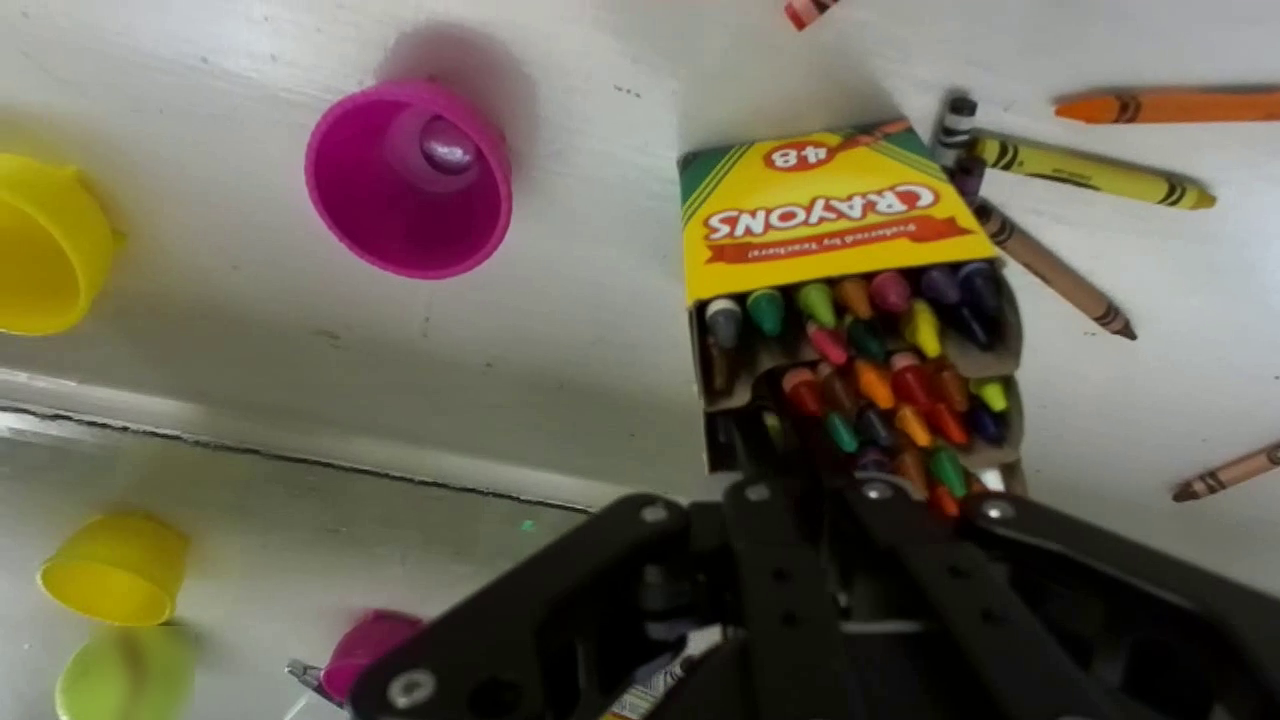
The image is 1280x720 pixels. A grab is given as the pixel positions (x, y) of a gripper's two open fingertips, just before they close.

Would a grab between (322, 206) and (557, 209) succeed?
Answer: Yes

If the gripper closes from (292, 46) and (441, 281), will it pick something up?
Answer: Yes

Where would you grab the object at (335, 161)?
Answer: [[306, 81], [540, 225]]

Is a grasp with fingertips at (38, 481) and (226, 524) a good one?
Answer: No

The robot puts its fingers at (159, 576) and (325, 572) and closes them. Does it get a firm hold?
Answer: No

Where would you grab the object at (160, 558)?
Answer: [[46, 517], [215, 582]]

